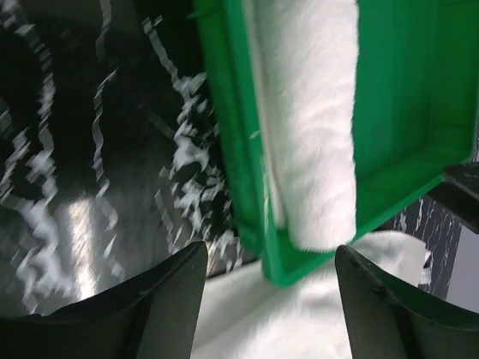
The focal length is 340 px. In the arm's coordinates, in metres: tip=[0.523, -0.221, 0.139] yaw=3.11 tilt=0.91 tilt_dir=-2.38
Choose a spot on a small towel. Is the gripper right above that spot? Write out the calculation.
Small towel: at (303, 40)
Where the gripper would land: (155, 200)
Error right in the image ~ 0.072 m
Error up in the image ~ 0.104 m
Image right, in the arm's axes = (cos(yaw), sin(yaw)) = (cos(3.11), sin(3.11)) = (-1.000, 0.032)
Image up, in the arm's axes = (-sin(yaw), cos(yaw)) = (-0.032, -1.000)
Move = error right * image right + error up * image up = 0.072 * (-1.000, 0.032) + 0.104 * (-0.032, -1.000) = (-0.075, -0.102) m
Goal = tip + move = (0.523, -0.221) + (-0.075, -0.102) = (0.448, -0.323) m
Distance to move = sqrt((-0.075)**2 + (-0.102)**2) = 0.127 m
Lined up (within 0.02 m)? 0.127 >= 0.02, so no
